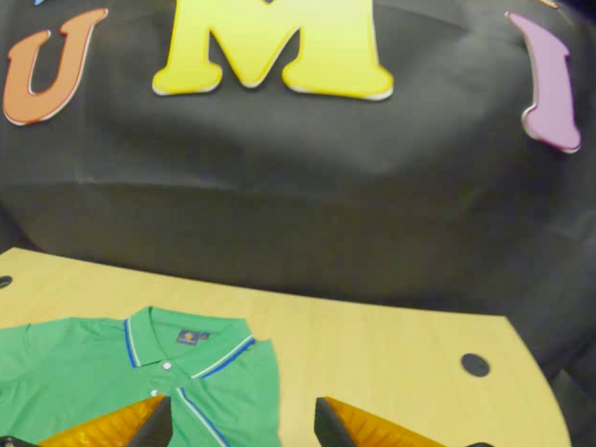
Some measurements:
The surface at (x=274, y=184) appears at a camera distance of 42 cm.
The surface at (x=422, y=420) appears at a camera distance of 24 cm.
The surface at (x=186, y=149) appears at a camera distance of 42 cm.
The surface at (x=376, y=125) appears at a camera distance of 39 cm.
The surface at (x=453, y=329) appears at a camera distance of 41 cm.
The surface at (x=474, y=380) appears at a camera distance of 30 cm.
